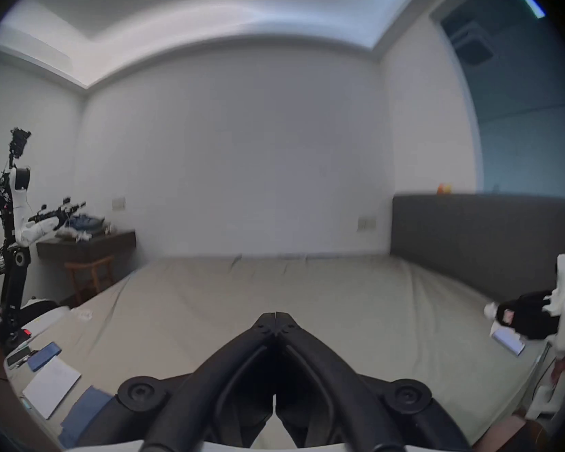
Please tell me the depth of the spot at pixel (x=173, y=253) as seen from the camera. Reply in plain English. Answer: It's roughly 1.44 m from the lens.
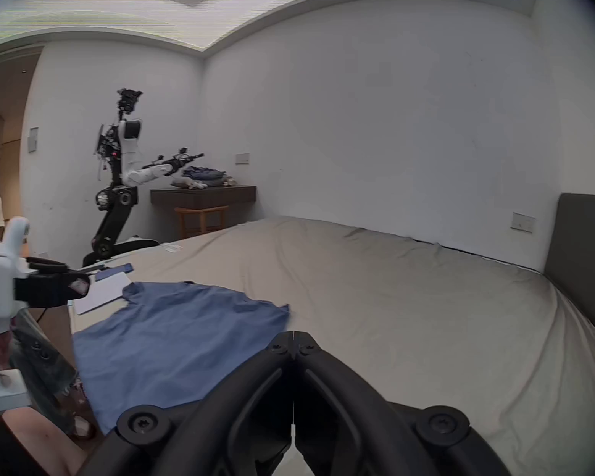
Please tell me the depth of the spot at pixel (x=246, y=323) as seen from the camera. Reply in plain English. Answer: It's roughly 0.44 m from the lens.
